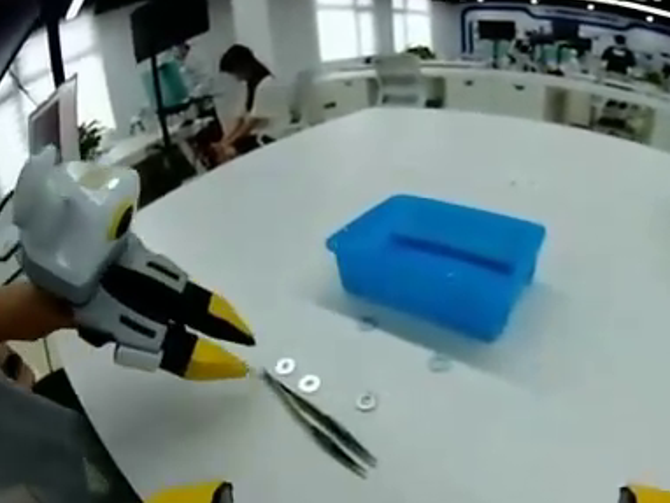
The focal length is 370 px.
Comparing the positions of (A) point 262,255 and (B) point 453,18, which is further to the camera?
(B) point 453,18

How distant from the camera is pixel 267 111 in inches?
88.48

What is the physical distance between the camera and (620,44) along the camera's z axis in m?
3.384

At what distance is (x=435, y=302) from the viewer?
0.278 metres

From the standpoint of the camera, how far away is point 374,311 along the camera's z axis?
31.8cm

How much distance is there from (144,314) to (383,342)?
18.1 cm

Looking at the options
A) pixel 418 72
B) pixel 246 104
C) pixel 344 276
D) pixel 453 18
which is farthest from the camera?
pixel 453 18

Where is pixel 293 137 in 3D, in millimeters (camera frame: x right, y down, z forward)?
(-123, -314, 995)

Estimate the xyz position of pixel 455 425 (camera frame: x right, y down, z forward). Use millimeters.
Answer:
(73, 109, 206)

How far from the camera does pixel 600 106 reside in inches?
126.38

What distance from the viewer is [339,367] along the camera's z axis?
0.887 ft

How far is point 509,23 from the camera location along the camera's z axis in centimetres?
430.9

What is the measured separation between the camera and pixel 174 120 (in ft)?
7.296

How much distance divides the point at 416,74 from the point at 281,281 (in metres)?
2.897

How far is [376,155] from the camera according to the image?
2.361 feet

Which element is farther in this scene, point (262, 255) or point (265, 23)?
point (265, 23)

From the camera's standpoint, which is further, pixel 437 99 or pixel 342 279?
pixel 437 99

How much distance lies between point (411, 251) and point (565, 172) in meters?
0.382

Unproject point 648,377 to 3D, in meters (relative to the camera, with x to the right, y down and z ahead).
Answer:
(0.229, 0.088, 0.191)

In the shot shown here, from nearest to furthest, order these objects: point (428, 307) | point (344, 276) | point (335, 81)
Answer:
point (428, 307)
point (344, 276)
point (335, 81)

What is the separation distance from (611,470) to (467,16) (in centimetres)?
661.9

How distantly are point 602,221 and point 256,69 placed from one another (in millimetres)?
2190

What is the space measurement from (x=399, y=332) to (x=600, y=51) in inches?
222.17
